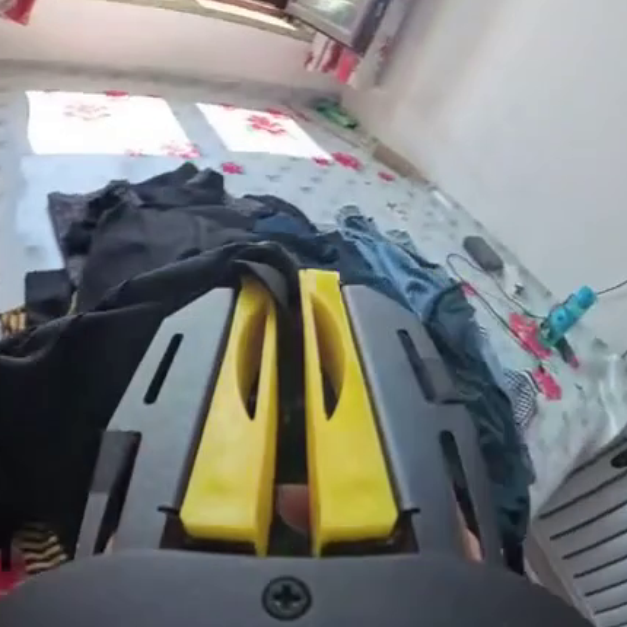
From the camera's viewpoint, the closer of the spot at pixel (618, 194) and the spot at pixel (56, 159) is the spot at pixel (56, 159).
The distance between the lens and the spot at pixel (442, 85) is 1725 millimeters.
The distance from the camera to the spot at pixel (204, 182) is 969 millimeters.
